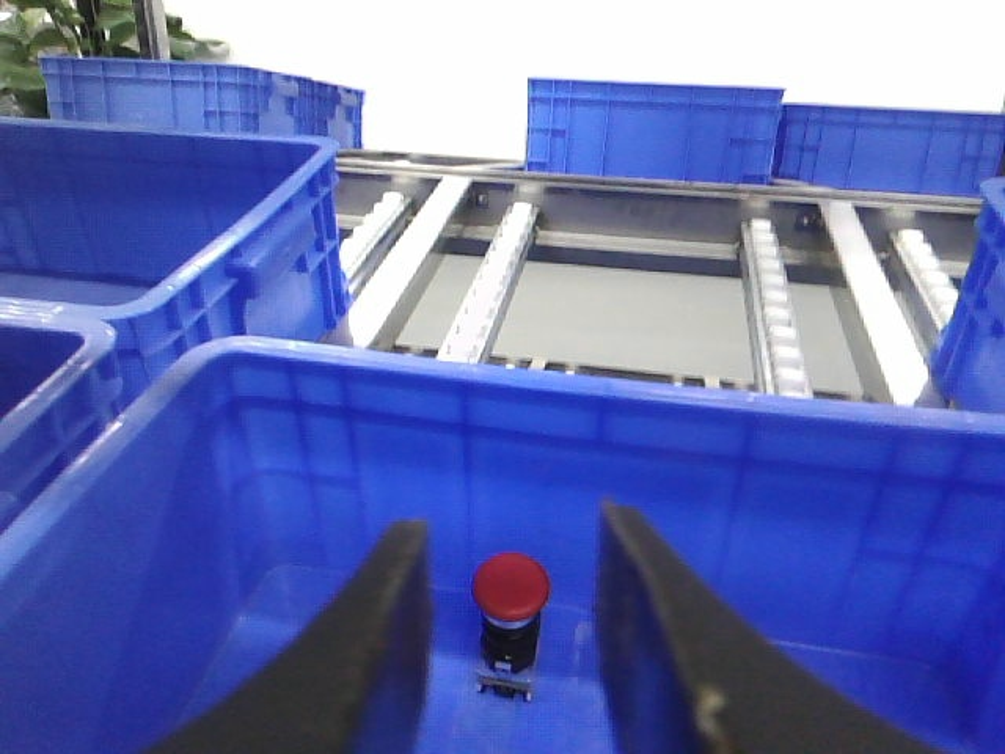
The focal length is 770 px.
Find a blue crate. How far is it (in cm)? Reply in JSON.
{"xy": [588, 126], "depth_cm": 136.6}
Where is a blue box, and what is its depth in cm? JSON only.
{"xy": [186, 239], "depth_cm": 76.1}
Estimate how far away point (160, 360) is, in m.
0.465
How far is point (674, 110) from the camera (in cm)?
134.2
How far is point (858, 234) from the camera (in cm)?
90.7
